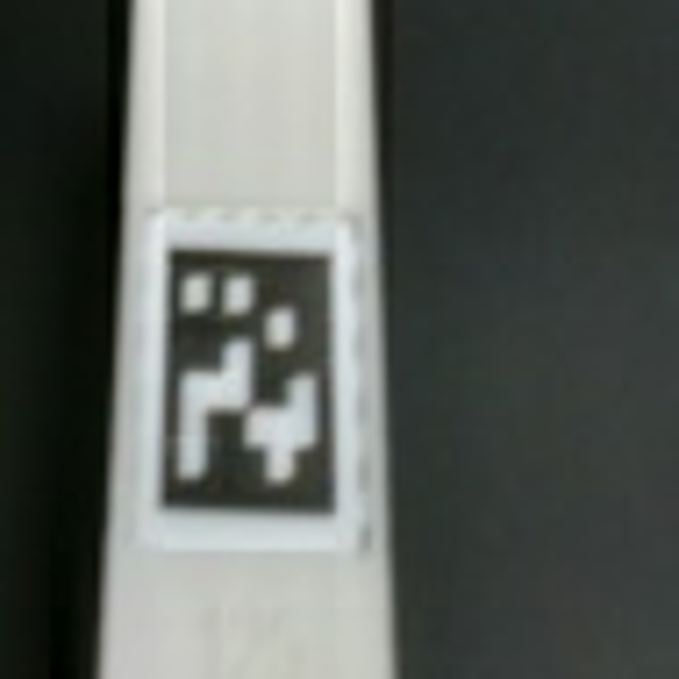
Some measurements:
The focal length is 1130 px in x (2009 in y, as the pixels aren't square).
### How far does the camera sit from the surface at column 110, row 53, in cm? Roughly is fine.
18 centimeters

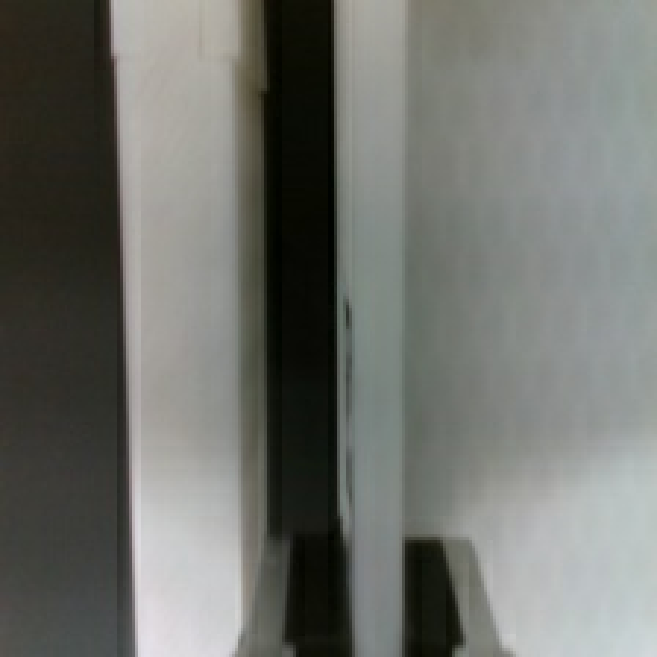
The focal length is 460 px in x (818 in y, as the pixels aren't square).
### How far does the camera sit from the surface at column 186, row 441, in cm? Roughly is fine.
9 centimeters

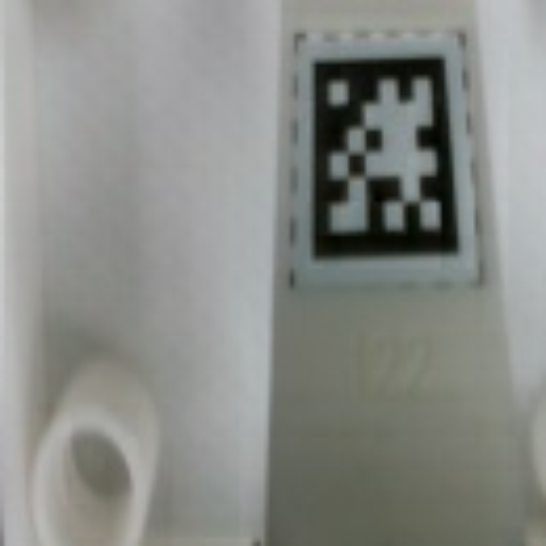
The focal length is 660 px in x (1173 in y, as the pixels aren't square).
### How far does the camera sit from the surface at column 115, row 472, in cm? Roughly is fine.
23 centimeters

